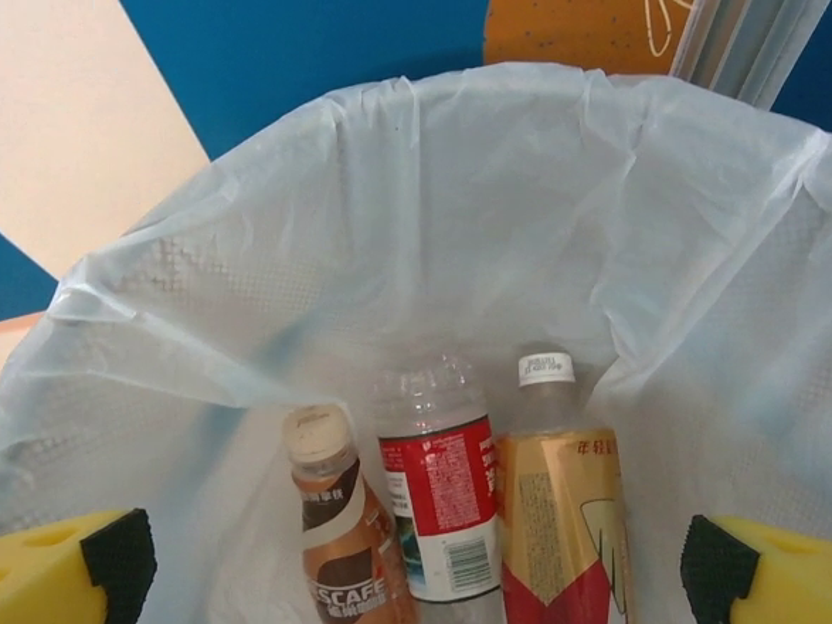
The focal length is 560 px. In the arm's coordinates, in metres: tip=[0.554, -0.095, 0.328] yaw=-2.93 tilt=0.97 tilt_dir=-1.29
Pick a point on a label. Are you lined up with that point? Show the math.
Label: at (442, 471)
Where the gripper would land if it went straight down: (457, 612)
Offset right in the picture ≈ -0.005 m
Offset up in the picture ≈ 0.064 m
Picture right, in the arm's axes = (cos(yaw), sin(yaw)) = (cos(-2.93), sin(-2.93)) = (-0.978, -0.210)
Picture up, in the arm's axes = (-sin(yaw), cos(yaw)) = (0.210, -0.978)
Move = offset right × picture right + offset up × picture up = -0.005 × (-0.978, -0.210) + 0.064 × (0.210, -0.978) = (0.018, -0.062) m
Goal = tip + move = (0.554, -0.095) + (0.018, -0.062) = (0.572, -0.157) m
Distance to move = √(0.018² + (-0.062)²) = 0.065 m
Lined up (within 0.02 m)? 0.065 ≥ 0.02, so no
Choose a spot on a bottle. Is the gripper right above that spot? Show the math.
Bottle: at (366, 606)
Where the gripper would land if it went straight down: (457, 612)
Offset right in the picture ≈ -0.047 m
Offset up in the picture ≈ 0.003 m
Picture right, in the arm's axes = (cos(yaw), sin(yaw)) = (cos(-2.93), sin(-2.93)) = (-0.978, -0.210)
Picture up, in the arm's axes = (-sin(yaw), cos(yaw)) = (0.210, -0.978)
Move = offset right × picture right + offset up × picture up = -0.047 × (-0.978, -0.210) + 0.003 × (0.210, -0.978) = (0.047, 0.007) m
Goal = tip + move = (0.554, -0.095) + (0.047, 0.007) = (0.601, -0.088) m
Distance to move = √(0.047² + 0.007²) = 0.048 m
Lined up (within 0.02 m)? 0.048 ≥ 0.02, so no
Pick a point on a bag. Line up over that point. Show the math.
Bag: at (669, 230)
Where the gripper would land if it went straight down: (457, 612)
Offset right in the picture ≈ 0.082 m
Offset up in the picture ≈ 0.112 m
Picture right, in the arm's axes = (cos(yaw), sin(yaw)) = (cos(-2.93), sin(-2.93)) = (-0.978, -0.210)
Picture up, in the arm's axes = (-sin(yaw), cos(yaw)) = (0.210, -0.978)
Move = offset right × picture right + offset up × picture up = 0.082 × (-0.978, -0.210) + 0.112 × (0.210, -0.978) = (-0.057, -0.127) m
Goal = tip + move = (0.554, -0.095) + (-0.057, -0.127) = (0.497, -0.222) m
Distance to move = √((-0.057)² + (-0.127)²) = 0.139 m
Already lined up (within 0.02 m)? 0.139 ≥ 0.02, so no
